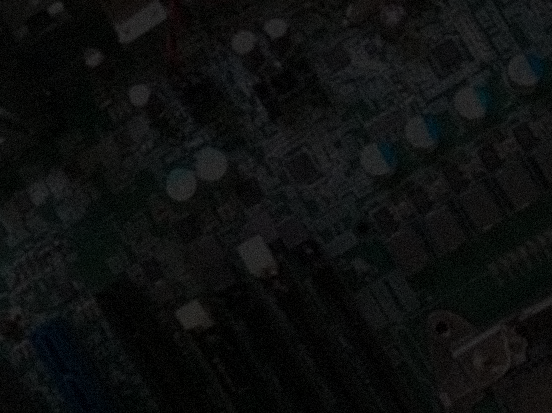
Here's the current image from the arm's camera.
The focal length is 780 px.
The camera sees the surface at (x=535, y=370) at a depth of 19.0cm.
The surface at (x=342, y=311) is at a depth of 19.4cm.
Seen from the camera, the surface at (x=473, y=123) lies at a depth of 20.0cm.
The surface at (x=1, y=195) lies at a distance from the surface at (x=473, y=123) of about 12.6cm.
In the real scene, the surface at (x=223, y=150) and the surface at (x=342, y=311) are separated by 5.2cm, point to point.
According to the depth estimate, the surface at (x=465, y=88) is 19.2cm from the camera.
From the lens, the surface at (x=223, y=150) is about 20.8cm away.
